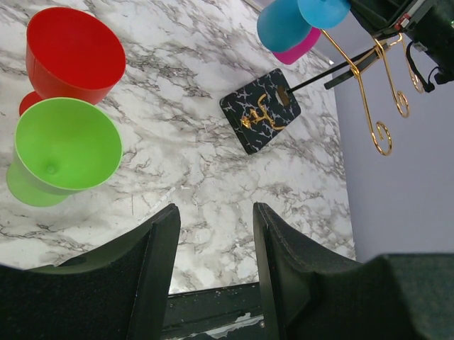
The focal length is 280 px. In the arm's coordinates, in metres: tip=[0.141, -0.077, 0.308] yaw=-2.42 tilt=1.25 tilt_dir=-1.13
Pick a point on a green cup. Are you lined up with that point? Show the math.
Green cup: pixel (68, 151)
Where the gripper would land, going straight down: (80, 235)
Error right in the image ≈ -0.042 m
Error up in the image ≈ 0.084 m
Image right, in the arm's axes = (cos(yaw), sin(yaw)) = (cos(-2.42), sin(-2.42)) = (-0.751, -0.661)
Image up, in the arm's axes = (-sin(yaw), cos(yaw)) = (0.661, -0.751)
Move = error right × image right + error up × image up = -0.042 × (-0.751, -0.661) + 0.084 × (0.661, -0.751) = (0.087, -0.035) m
New position = tip + move = (0.141, -0.077) + (0.087, -0.035) = (0.228, -0.112) m
Distance to move = √(0.087² + (-0.035)²) = 0.094 m
Lined up (within 0.02 m)? 0.094 ≥ 0.02, so no
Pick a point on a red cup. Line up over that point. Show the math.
Red cup: pixel (76, 58)
Where the gripper would land, going straight down: (80, 235)
Error right in the image ≈ -0.055 m
Error up in the image ≈ 0.177 m
Image right, in the arm's axes = (cos(yaw), sin(yaw)) = (cos(-2.42), sin(-2.42)) = (-0.751, -0.661)
Image up, in the arm's axes = (-sin(yaw), cos(yaw)) = (0.661, -0.751)
Move = error right × image right + error up × image up = -0.055 × (-0.751, -0.661) + 0.177 × (0.661, -0.751) = (0.158, -0.097) m
New position = tip + move = (0.141, -0.077) + (0.158, -0.097) = (0.299, -0.174) m
Distance to move = √(0.158² + (-0.097)²) = 0.185 m
Lined up already (within 0.02 m)? 0.185 ≥ 0.02, so no
